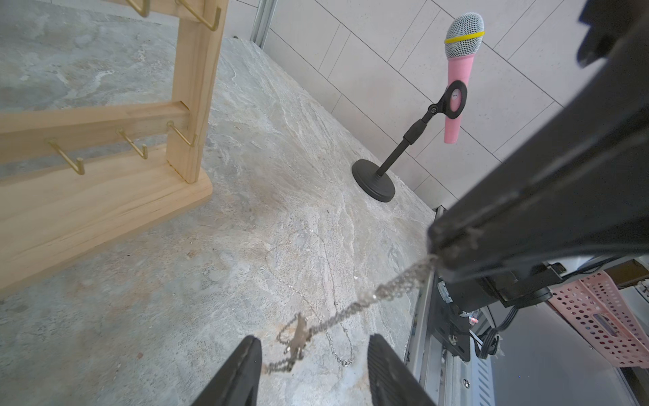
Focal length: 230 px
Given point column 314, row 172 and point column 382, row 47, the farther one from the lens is point column 382, row 47.
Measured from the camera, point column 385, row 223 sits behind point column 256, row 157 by 7.4 cm.
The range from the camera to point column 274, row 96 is 52.3 cm.
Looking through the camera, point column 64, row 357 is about 14.7 cm away.
